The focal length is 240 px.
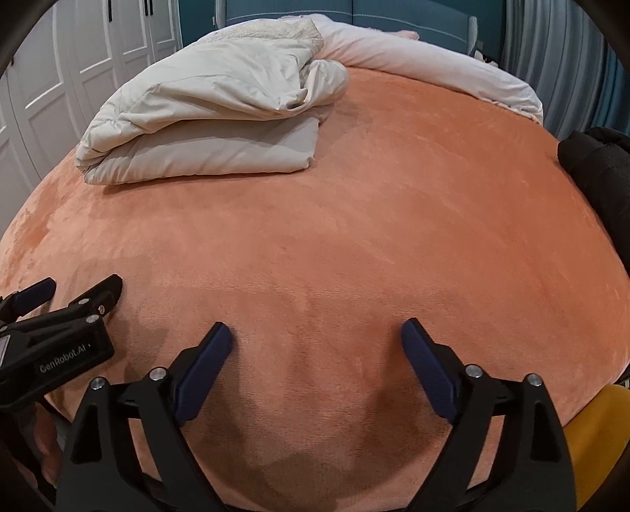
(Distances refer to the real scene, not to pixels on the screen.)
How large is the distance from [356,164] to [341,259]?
0.423ft

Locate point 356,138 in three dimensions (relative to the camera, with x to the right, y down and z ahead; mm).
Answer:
(54, -155, 287)

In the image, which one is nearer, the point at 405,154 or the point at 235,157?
the point at 235,157

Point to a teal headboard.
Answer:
[393, 15]

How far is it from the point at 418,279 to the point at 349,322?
0.06 m

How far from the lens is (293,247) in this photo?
0.18 m

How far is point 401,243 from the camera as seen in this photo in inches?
7.21

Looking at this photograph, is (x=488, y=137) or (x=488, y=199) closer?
(x=488, y=199)

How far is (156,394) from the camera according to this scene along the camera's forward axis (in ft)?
0.20

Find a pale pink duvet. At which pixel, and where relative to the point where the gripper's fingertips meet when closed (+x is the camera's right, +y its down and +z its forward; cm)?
[433,66], offset (44.8, -76.2, 49.7)

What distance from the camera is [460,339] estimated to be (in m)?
0.14

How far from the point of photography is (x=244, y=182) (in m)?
0.22

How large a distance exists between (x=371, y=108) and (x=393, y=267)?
1.149ft

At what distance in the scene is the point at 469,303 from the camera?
0.502ft

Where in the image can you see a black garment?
(598, 161)

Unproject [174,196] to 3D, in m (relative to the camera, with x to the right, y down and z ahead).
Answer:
(-0.145, -0.063, 0.214)

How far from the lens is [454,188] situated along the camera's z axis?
236mm

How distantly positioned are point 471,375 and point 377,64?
3.280 feet

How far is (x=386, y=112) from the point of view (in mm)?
373

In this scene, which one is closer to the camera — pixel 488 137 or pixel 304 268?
pixel 304 268
